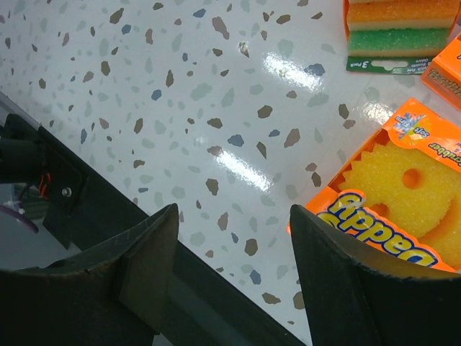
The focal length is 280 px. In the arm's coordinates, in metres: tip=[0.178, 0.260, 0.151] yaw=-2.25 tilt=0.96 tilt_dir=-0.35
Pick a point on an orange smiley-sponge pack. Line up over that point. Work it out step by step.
Orange smiley-sponge pack: at (394, 197)
Going straight down, the gripper lands at: (296, 197)
Offset right in the image: about 0.081 m
Offset up in the image: about 0.003 m
Image right, in the arm's axes = (cos(yaw), sin(yaw)) = (cos(-2.25), sin(-2.25)) = (-0.628, -0.778)
Image up, in the arm's axes = (-sin(yaw), cos(yaw)) = (0.778, -0.628)
Move = offset right * image right + offset up * image up = 0.081 * (-0.628, -0.778) + 0.003 * (0.778, -0.628) = (-0.049, -0.065) m
Target = tip + move = (0.178, 0.260) + (-0.049, -0.065) = (0.129, 0.195) m
Length of the move = sqrt((-0.049)^2 + (-0.065)^2) = 0.081 m
Lined up before moving (within 0.02 m)? 0.081 >= 0.02, so no
